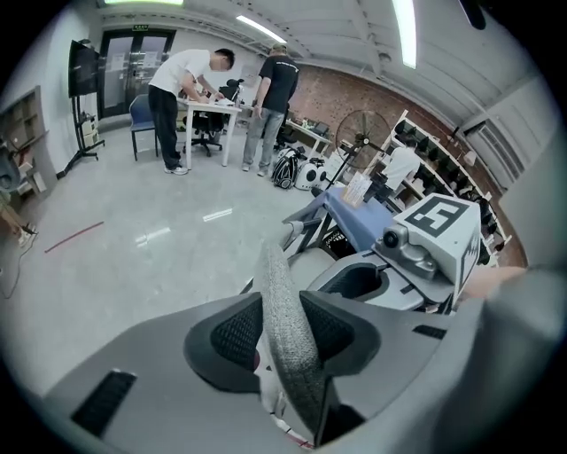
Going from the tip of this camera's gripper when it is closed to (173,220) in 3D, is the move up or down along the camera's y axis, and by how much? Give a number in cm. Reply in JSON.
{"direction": "up", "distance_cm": 9.7}

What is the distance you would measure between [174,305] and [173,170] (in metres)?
1.369

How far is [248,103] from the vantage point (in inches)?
144.19

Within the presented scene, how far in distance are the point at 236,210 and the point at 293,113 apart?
12.291 feet

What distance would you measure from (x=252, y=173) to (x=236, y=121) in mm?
3488

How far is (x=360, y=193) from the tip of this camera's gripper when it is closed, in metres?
0.597

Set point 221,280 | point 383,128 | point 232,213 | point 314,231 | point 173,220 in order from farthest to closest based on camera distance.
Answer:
point 383,128 > point 232,213 > point 173,220 > point 221,280 > point 314,231

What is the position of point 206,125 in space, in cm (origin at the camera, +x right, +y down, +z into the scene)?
(-103.3, -143.4, 149.7)

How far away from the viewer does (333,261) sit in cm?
58.9

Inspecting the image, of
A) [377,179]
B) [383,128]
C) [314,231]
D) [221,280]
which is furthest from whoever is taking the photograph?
[383,128]

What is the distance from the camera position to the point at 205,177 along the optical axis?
4.468 feet

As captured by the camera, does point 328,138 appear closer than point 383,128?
No

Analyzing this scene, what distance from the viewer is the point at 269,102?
122.7 centimetres

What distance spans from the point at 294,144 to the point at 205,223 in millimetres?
3576

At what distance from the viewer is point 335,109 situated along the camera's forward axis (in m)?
2.459

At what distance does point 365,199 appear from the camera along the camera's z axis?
711 millimetres

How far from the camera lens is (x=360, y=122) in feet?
7.368

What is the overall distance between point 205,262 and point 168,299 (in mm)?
316

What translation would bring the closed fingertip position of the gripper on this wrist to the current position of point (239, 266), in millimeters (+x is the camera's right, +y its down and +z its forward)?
(-275, 221, 748)

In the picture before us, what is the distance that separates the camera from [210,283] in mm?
716

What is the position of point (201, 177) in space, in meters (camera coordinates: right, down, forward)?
(-0.882, -0.546, 1.342)

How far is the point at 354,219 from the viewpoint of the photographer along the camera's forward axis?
1.622 feet

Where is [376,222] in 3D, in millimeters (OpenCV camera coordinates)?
(479, -18, 570)

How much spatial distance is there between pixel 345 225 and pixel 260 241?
0.706 m

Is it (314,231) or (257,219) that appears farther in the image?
(257,219)

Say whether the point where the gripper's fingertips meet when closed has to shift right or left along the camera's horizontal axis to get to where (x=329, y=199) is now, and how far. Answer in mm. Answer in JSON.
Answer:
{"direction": "right", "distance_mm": 204}
